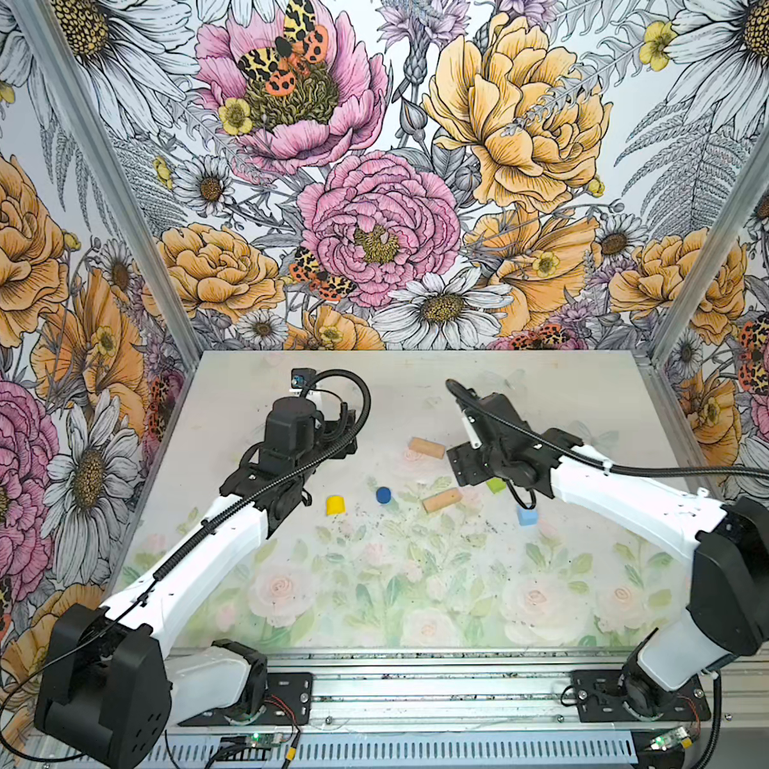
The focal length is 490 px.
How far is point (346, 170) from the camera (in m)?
0.91
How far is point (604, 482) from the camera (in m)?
0.55
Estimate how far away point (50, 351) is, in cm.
76.2
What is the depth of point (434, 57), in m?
0.79
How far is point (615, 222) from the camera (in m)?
1.01
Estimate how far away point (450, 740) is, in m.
0.73
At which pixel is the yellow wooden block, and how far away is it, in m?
(335, 504), 0.959 m
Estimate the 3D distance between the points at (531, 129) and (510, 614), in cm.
85.6
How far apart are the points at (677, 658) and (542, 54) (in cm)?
90.0
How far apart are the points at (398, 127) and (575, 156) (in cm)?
33.2
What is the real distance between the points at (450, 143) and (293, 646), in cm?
91.7
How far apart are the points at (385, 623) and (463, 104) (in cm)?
89.7
